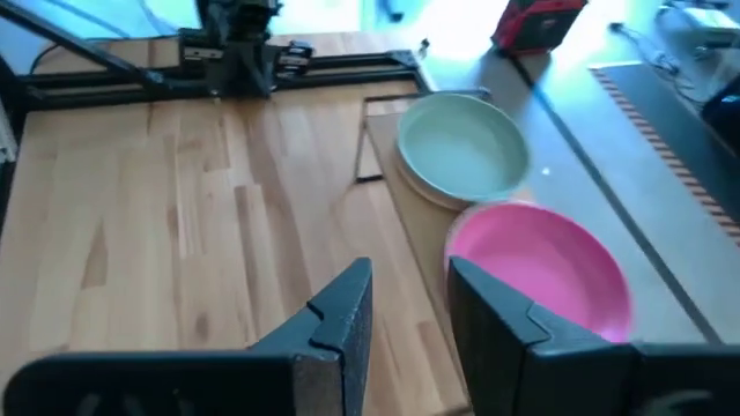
How far should the end effector advance along its axis to be level with the pale teal plate near <464, 150>?
(A) 43.1 cm
(B) 21.8 cm
=> A
Estimate the left/right move needed to align the gripper with the pale teal plate near <464, 150>.
(A) 11.3 cm to the right
(B) 11.3 cm to the left
=> A
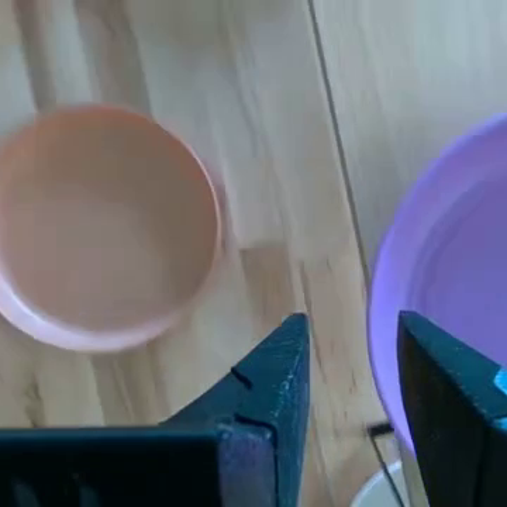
How far should the end effector advance along its axis to be level with the tan-pink plate near <96, 237>?
(A) 42.1 cm
(B) 24.3 cm
=> B
Estimate the left/right move needed to align the gripper with the tan-pink plate near <96, 237>.
(A) 18.0 cm to the left
(B) 18.0 cm to the right
=> A
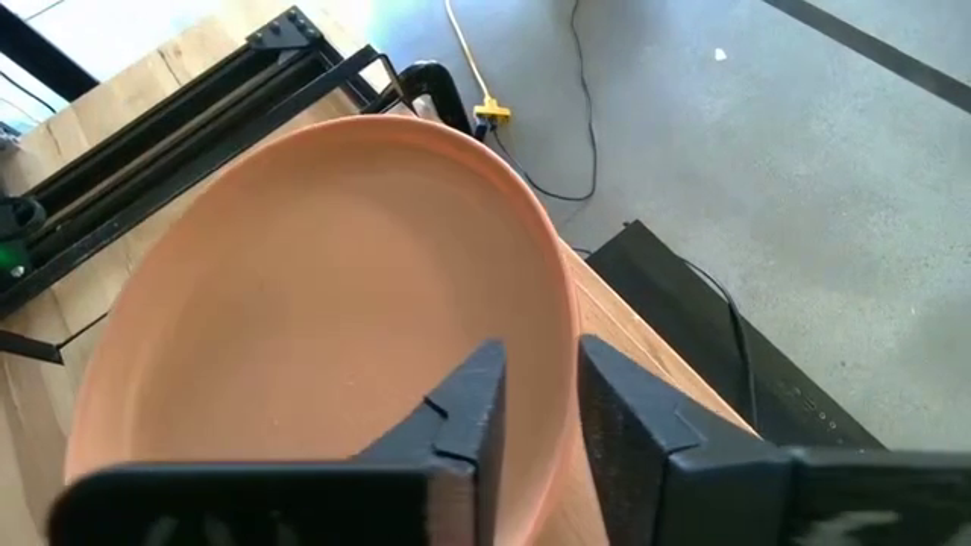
How far should the end effector advance along its axis to be level with the tan-pink plate near <358, 257>?
(A) 6.8 cm
(B) 13.5 cm
(C) 9.6 cm
(D) 19.0 cm
=> C
Estimate the left/right move needed to align the gripper with the tan-pink plate near <358, 257>.
(A) 6.6 cm to the right
(B) 6.6 cm to the left
=> B
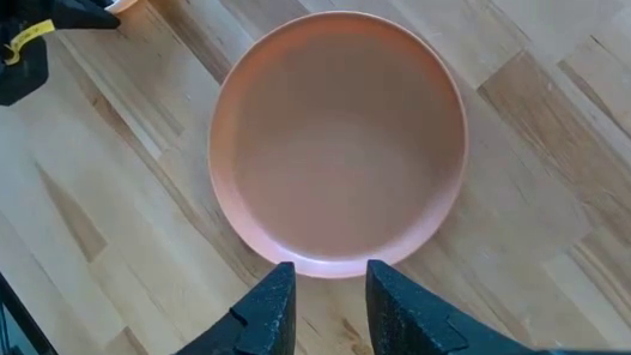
How far should the end effector advance along its axis to be level with the tan-pink plate near <339, 138>?
(A) 10.6 cm
(B) 19.6 cm
=> B
Estimate the left/right move needed to align the gripper with the tan-pink plate near <339, 138>.
(A) 2.3 cm to the right
(B) 2.3 cm to the left
=> A
